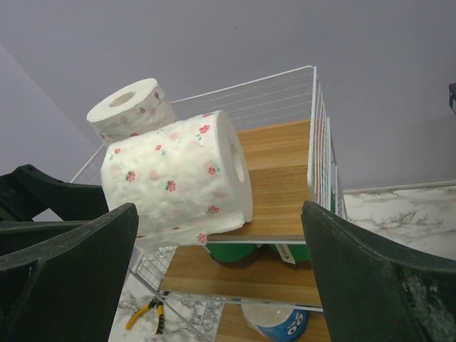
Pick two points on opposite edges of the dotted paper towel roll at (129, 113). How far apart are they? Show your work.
Real size ~ 9.8 cm
Edge pixels: (95, 130), (165, 96)
Size in the image = sqrt((165 - 95)**2 + (130 - 96)**2) = 78 px
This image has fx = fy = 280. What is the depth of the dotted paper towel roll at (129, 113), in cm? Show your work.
Distance = focal length * real size / size in the image = 280 * 9.8 / 78 = 35.2 cm
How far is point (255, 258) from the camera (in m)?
0.43
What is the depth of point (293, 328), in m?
0.52
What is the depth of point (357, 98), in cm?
60.0
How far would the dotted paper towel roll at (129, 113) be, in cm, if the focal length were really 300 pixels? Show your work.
Distance = focal length * real size / size in the image = 300 * 9.8 / 78 = 37.7 cm
